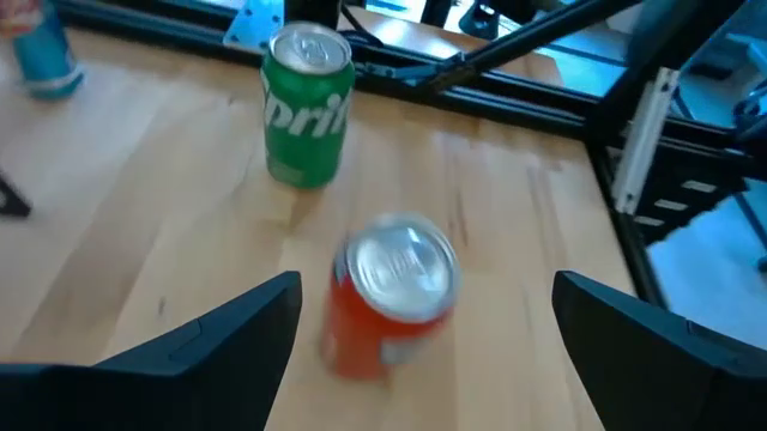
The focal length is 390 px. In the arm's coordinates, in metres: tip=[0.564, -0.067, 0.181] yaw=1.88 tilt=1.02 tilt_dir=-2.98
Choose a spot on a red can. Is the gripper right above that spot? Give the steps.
Red can: pixel (396, 274)
Going straight down, the gripper lands at: (338, 415)
Offset right in the picture ≈ 0.009 m
Offset up in the picture ≈ 0.041 m
Picture right, in the arm's axes = (cos(yaw), sin(yaw)) = (cos(1.88), sin(1.88)) = (-0.304, 0.953)
Picture up, in the arm's axes = (-sin(yaw), cos(yaw)) = (-0.953, -0.304)
Move = offset right * picture right + offset up * picture up = 0.009 * (-0.304, 0.953) + 0.041 * (-0.953, -0.304) = (-0.042, -0.004) m
Goal = tip + move = (0.564, -0.067) + (-0.042, -0.004) = (0.522, -0.071) m
Length of the move = sqrt((-0.042)^2 + (-0.004)^2) = 0.042 m
Lined up (within 0.02 m)? 0.042 >= 0.02, so no
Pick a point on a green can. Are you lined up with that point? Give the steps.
Green can: pixel (307, 70)
Going straight down, the gripper lands at: (338, 415)
Offset right in the picture ≈ -0.050 m
Offset up in the picture ≈ 0.178 m
Picture right, in the arm's axes = (cos(yaw), sin(yaw)) = (cos(1.88), sin(1.88)) = (-0.304, 0.953)
Picture up, in the arm's axes = (-sin(yaw), cos(yaw)) = (-0.953, -0.304)
Move = offset right * picture right + offset up * picture up = -0.050 * (-0.304, 0.953) + 0.178 * (-0.953, -0.304) = (-0.154, -0.102) m
Goal = tip + move = (0.564, -0.067) + (-0.154, -0.102) = (0.410, -0.169) m
Length of the move = sqrt((-0.154)^2 + (-0.102)^2) = 0.185 m
Lined up (within 0.02 m)? 0.185 >= 0.02, so no
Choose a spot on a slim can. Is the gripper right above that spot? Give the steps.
Slim can: pixel (30, 25)
Going straight down, the gripper lands at: (338, 415)
Offset right in the picture ≈ -0.263 m
Offset up in the picture ≈ 0.244 m
Picture right, in the arm's axes = (cos(yaw), sin(yaw)) = (cos(1.88), sin(1.88)) = (-0.304, 0.953)
Picture up, in the arm's axes = (-sin(yaw), cos(yaw)) = (-0.953, -0.304)
Move = offset right * picture right + offset up * picture up = -0.263 * (-0.304, 0.953) + 0.244 * (-0.953, -0.304) = (-0.153, -0.325) m
Goal = tip + move = (0.564, -0.067) + (-0.153, -0.325) = (0.411, -0.392) m
Length of the move = sqrt((-0.153)^2 + (-0.325)^2) = 0.359 m
Lined up (within 0.02 m)? 0.359 >= 0.02, so no
